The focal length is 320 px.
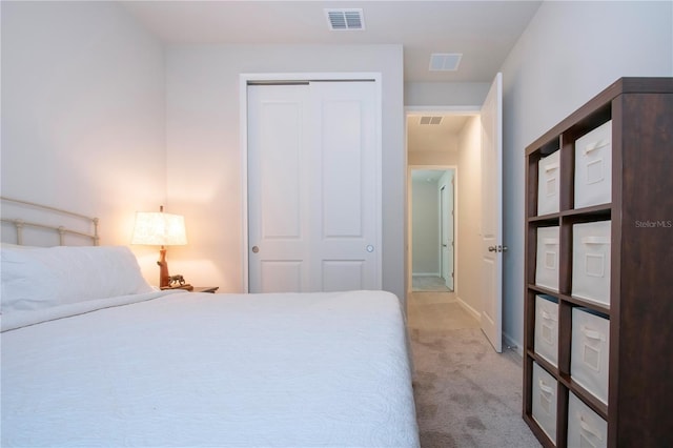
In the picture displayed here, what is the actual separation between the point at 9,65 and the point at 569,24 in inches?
124

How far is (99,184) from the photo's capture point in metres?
2.15

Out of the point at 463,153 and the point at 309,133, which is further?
the point at 463,153

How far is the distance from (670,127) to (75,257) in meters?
2.31

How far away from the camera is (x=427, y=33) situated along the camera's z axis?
265 centimetres

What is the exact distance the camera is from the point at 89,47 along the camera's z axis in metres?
2.10

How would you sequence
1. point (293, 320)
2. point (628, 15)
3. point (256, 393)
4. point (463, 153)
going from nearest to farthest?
1. point (256, 393)
2. point (293, 320)
3. point (628, 15)
4. point (463, 153)

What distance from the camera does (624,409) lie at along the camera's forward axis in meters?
0.92

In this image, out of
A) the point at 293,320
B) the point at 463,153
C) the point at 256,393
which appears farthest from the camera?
the point at 463,153

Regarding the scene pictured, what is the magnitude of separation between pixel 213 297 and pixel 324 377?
4.06ft

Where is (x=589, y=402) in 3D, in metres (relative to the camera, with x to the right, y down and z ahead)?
(0.86, 0.61, 1.08)

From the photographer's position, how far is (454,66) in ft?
10.3

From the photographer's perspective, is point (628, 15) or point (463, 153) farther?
point (463, 153)

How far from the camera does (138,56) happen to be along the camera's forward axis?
256cm

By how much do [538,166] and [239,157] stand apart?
234cm

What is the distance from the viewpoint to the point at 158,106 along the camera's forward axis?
2.79 metres

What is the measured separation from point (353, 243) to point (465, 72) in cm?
212

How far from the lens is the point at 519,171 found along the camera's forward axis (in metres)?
2.63

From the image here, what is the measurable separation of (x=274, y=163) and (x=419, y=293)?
3.82 meters

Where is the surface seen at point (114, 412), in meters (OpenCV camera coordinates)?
(-0.42, 0.36, 0.60)

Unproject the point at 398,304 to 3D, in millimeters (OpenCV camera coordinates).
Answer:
(315, 412, 1619)

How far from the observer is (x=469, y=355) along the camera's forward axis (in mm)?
2600

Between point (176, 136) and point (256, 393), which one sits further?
point (176, 136)
